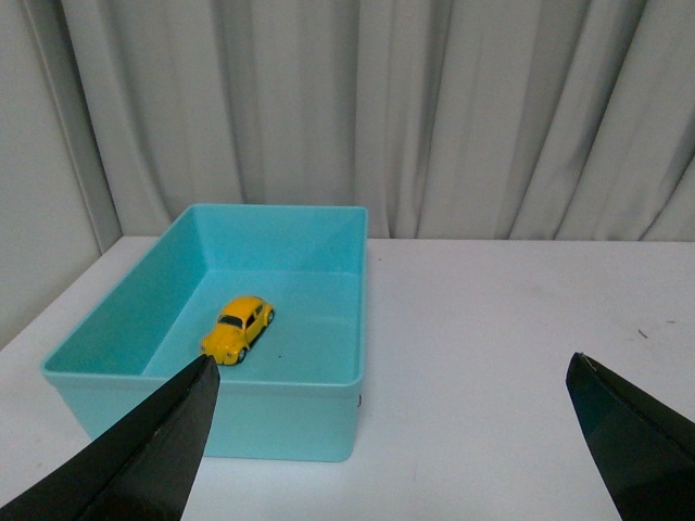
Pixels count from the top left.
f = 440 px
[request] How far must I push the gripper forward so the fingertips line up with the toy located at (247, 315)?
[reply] The approach-axis offset between the TCP and the toy located at (247, 315) is 291 mm.
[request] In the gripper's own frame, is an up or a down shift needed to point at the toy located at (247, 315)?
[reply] In the end effector's frame, the vertical direction toward the toy located at (247, 315) is down.
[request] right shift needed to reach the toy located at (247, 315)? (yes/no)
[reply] no
